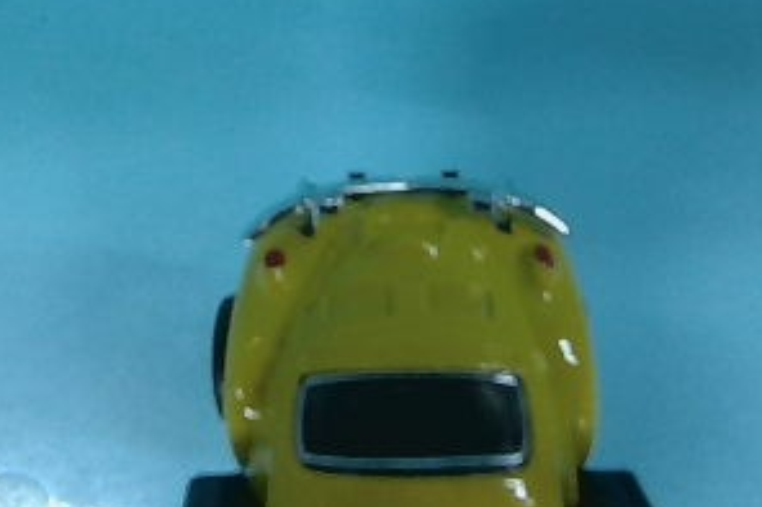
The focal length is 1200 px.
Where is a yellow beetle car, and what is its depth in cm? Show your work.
Position in the image: (405, 497)
Endpoints: (232, 451), (590, 451)
Size in the image = 590 − 232 = 358 px
Real size ≈ 4.5 cm
Distance from the camera = focal length × real size ÷ size in the image = 1200 × 4.5 ÷ 358 = 15.1 cm
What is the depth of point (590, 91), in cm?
20.0
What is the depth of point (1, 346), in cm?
21.7
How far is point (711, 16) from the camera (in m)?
0.196
